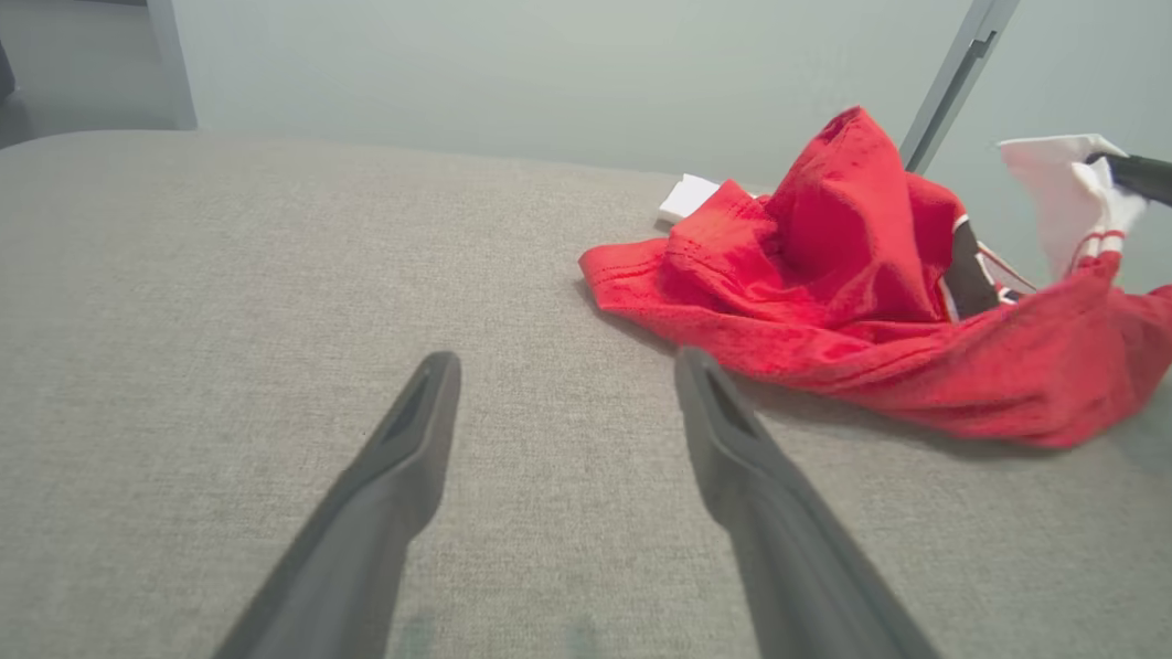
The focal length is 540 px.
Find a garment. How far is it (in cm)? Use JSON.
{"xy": [863, 282], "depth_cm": 22.6}
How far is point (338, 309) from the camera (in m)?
0.23
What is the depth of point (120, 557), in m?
0.14
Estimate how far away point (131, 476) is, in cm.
16.1
